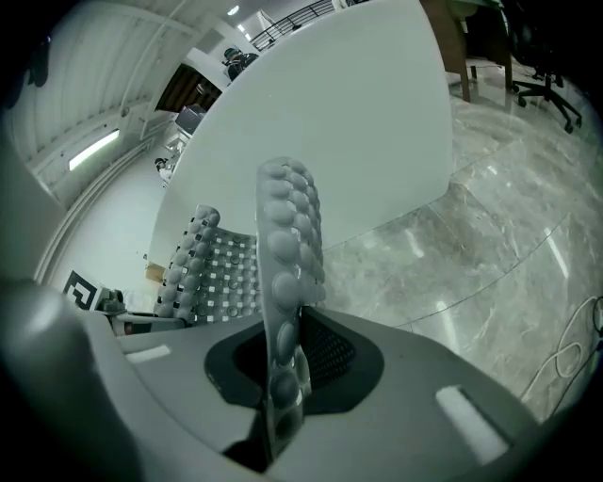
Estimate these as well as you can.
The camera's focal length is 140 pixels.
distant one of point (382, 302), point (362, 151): point (382, 302)
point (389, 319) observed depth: 33 centimeters
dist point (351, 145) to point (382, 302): 43 centimeters
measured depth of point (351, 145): 28 centimeters
